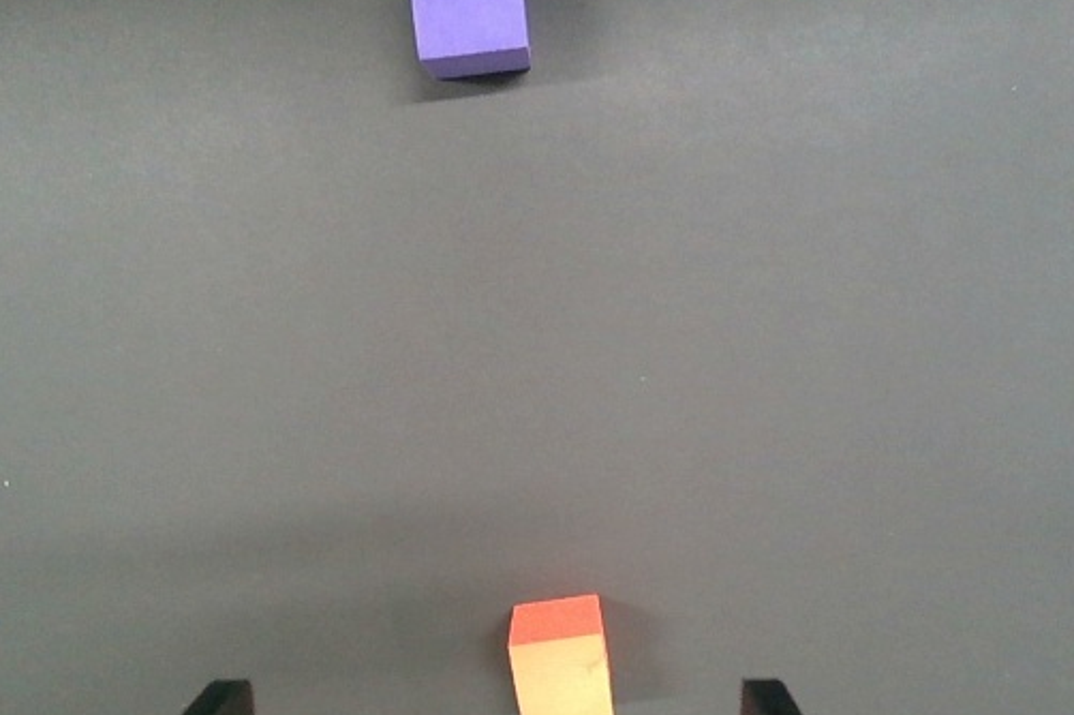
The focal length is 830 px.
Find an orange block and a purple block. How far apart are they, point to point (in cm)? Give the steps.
Orange block: pixel (559, 662), depth: about 54.0 cm
Purple block: pixel (469, 3), depth: about 45.7 cm
Difference in the image plane: about 39.3 cm
Depth difference = 54.0 - 45.7 = 8.3 cm
Distance = sqrt(difference in the image plane^2 + depth difference^2) = sqrt(39.3^2 + 8.3^2) = 40.2 cm
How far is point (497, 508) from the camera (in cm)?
57.8
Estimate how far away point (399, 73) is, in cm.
51.9
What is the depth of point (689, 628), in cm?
59.3
